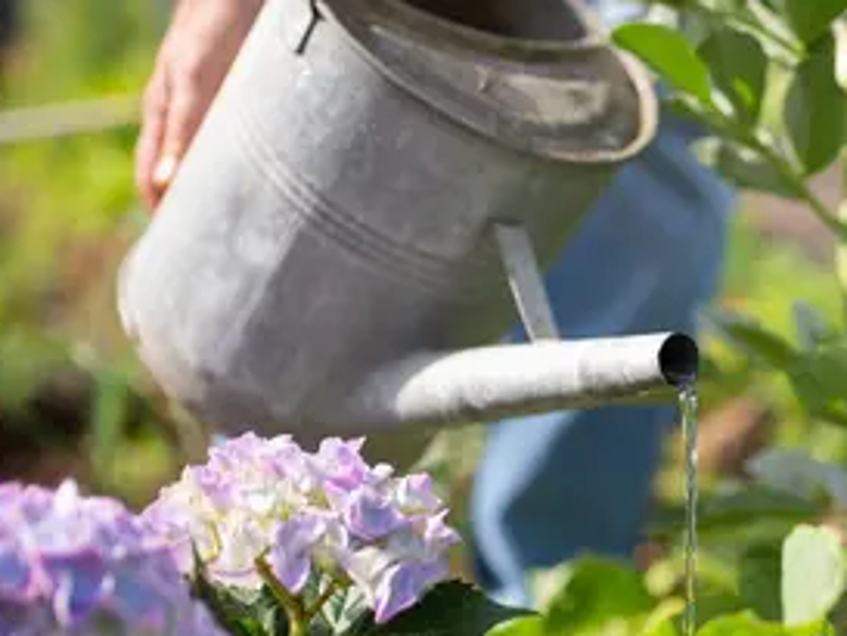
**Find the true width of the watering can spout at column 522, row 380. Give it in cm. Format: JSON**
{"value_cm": 3.6}

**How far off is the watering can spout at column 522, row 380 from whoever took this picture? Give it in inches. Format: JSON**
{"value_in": 63.2}

